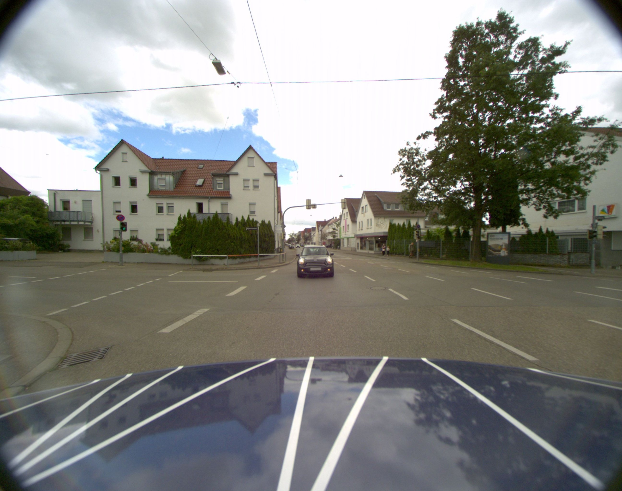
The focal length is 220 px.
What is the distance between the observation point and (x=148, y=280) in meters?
10.4

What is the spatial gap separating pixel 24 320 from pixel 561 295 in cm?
1517

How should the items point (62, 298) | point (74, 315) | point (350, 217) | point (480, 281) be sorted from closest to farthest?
point (74, 315)
point (62, 298)
point (480, 281)
point (350, 217)

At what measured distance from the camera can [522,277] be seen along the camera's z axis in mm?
11728

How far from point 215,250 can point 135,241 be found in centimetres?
1555

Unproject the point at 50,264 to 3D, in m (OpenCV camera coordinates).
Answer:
(-16.28, 1.04, 13.60)

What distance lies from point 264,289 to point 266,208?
727 inches

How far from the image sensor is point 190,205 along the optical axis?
24542 millimetres

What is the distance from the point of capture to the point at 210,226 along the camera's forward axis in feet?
49.5

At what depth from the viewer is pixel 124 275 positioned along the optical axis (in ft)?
37.2

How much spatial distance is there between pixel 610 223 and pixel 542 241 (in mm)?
5233

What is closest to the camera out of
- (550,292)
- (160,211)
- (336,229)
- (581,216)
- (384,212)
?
(550,292)

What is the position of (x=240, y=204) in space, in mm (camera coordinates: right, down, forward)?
(-8298, -5051, 25152)

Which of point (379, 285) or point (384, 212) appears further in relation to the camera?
point (384, 212)

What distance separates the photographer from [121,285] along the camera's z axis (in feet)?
29.6

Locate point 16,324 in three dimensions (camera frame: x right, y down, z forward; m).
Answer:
(-6.39, 1.66, 4.73)

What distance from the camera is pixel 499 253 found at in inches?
667

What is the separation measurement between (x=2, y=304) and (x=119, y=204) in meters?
22.6

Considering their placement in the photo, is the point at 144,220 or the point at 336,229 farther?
the point at 336,229

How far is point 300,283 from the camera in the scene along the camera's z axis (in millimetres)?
9717

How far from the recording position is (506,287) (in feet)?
28.6

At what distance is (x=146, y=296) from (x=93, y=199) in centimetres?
2520

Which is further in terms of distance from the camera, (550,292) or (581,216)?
(581,216)
